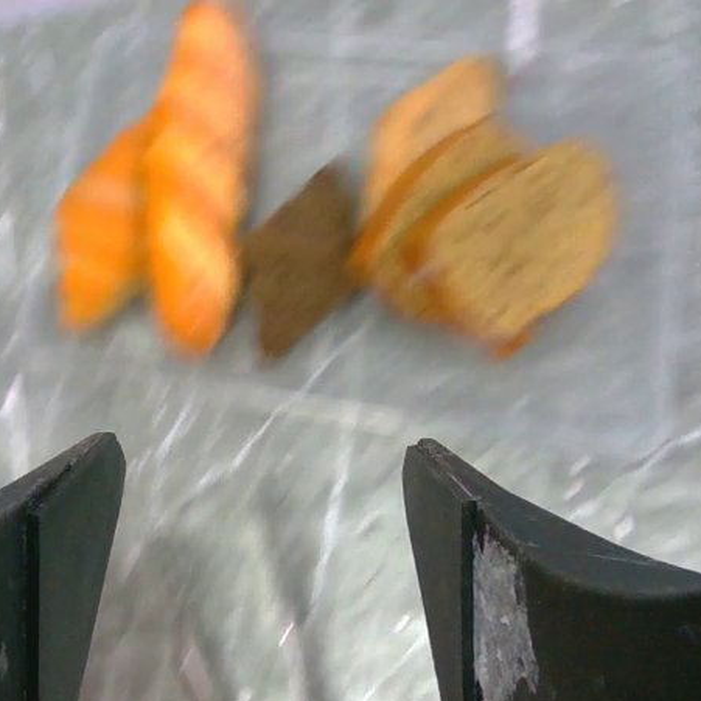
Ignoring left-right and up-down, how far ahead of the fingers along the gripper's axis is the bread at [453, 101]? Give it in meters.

About 0.282 m.

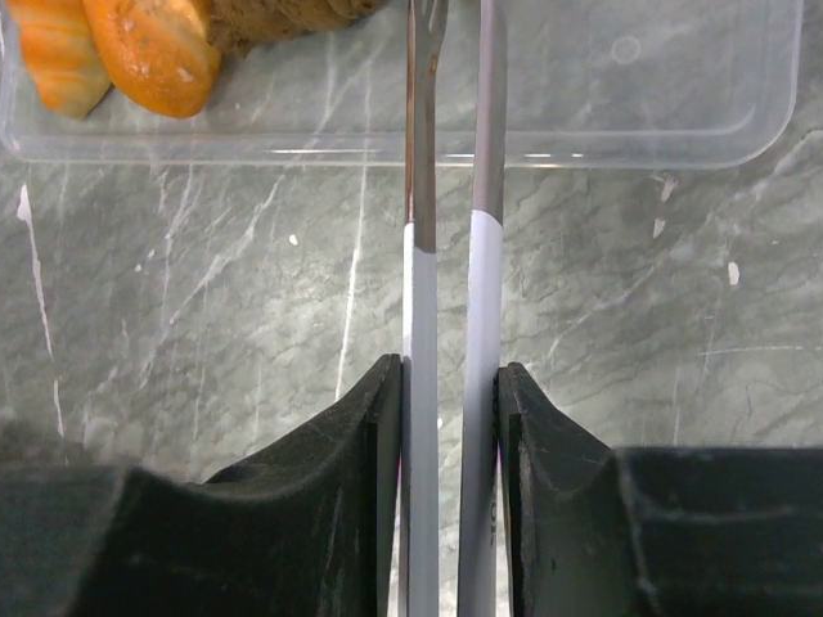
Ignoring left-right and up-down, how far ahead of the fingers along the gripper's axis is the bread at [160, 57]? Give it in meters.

About 0.155 m.

